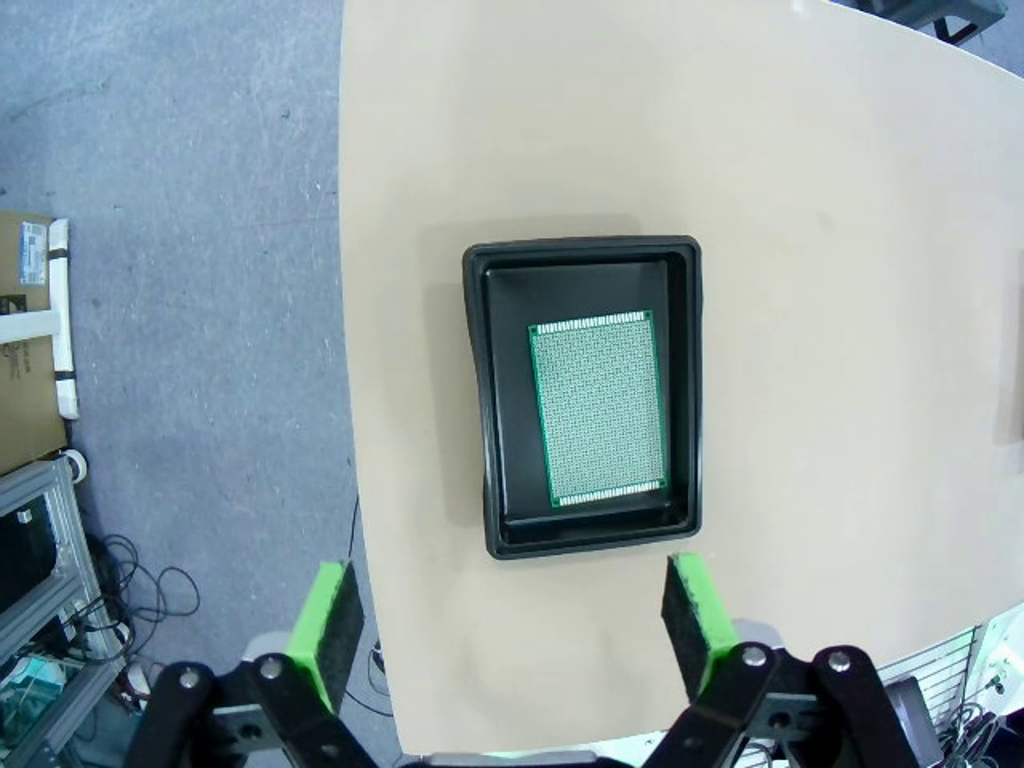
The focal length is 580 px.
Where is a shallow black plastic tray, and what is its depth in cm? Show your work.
Position in the image: (524, 284)
Opposite edges: (578, 239), (604, 547)
Size in the image = √((604 - 578)² + (547 - 239)²) = 309 px
True size ≈ 18.8 cm
Depth = focal length × true size / size in the image = 580 × 18.8 / 309 = 35.3 cm
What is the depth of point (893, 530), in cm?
41.3
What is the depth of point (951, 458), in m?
0.41
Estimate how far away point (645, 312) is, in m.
0.35
